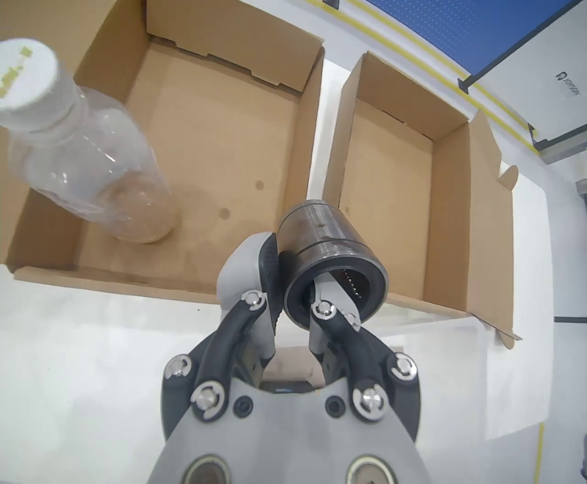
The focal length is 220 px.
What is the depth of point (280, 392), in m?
0.233
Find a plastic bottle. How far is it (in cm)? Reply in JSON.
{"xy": [91, 168], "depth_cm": 9.8}
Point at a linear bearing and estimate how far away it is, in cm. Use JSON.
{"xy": [328, 238], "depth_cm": 11.4}
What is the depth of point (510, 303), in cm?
41.6
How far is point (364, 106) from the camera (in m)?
0.349
